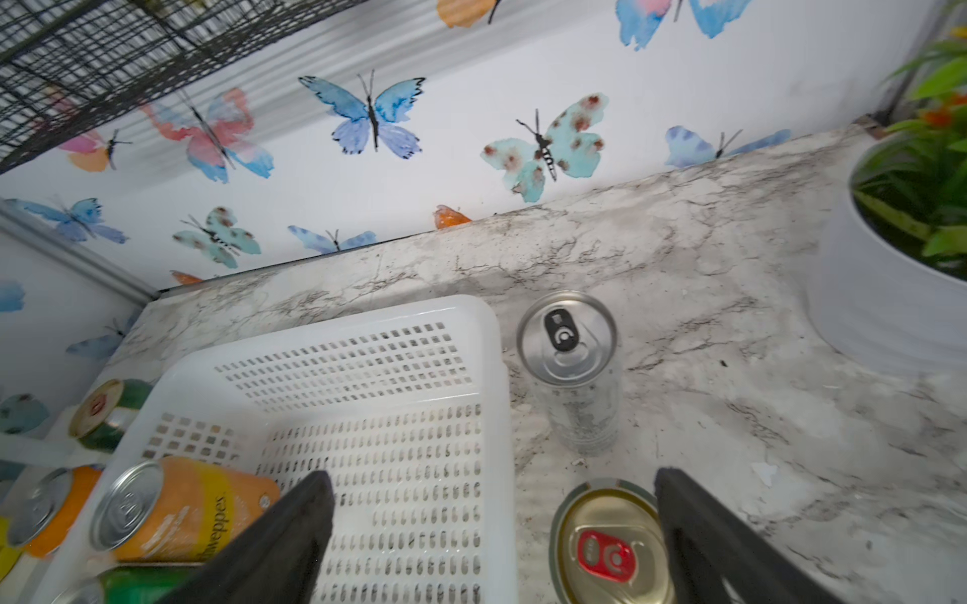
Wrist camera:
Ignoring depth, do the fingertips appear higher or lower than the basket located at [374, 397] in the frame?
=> lower
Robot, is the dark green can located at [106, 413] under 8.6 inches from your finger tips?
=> nope
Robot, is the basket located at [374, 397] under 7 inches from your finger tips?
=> nope
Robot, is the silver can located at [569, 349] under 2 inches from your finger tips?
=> nope
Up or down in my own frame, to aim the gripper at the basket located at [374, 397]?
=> down
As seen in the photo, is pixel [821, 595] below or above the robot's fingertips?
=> below
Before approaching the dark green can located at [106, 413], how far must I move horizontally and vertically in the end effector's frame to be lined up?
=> left: 13.7 inches and down: 5.4 inches
